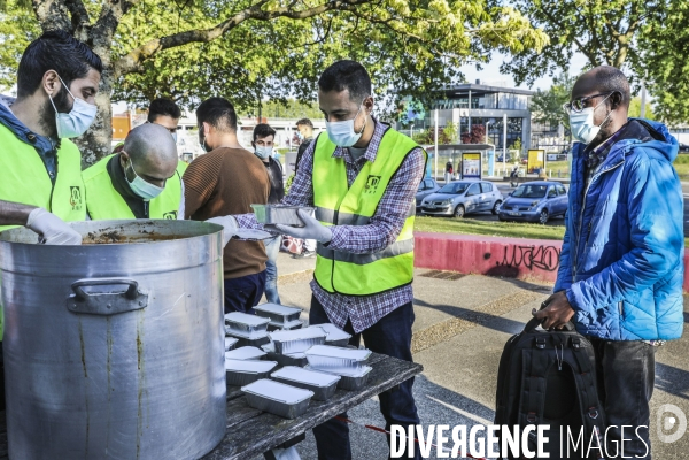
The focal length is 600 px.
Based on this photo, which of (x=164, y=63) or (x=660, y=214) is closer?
(x=660, y=214)

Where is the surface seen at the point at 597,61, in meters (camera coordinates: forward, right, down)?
(14.55, 6.12, -4.07)

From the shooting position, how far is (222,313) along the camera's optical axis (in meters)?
1.55

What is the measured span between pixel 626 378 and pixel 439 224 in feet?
40.5

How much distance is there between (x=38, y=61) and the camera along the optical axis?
212cm

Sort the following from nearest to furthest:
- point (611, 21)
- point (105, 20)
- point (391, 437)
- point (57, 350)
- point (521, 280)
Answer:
point (57, 350) → point (391, 437) → point (105, 20) → point (521, 280) → point (611, 21)

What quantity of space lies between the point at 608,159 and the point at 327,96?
4.03 feet

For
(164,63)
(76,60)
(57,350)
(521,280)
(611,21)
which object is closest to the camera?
(57,350)

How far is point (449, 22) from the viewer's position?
8.77 m

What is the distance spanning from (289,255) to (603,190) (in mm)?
8044

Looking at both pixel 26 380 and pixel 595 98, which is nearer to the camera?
pixel 26 380

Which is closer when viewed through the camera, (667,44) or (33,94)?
(33,94)

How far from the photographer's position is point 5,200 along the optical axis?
180 cm

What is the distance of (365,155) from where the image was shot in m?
2.72

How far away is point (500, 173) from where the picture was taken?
169 feet

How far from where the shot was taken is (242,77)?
17828mm

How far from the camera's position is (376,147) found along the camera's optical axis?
2719mm

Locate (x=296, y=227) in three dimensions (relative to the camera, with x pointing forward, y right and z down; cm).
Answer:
(223, -18, -1)

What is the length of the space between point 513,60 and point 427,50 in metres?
7.15

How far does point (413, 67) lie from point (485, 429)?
10.6 metres

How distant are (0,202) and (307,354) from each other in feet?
3.35

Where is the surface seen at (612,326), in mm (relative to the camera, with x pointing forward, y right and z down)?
(2502, 1115, 399)

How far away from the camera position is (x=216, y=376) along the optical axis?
151 cm
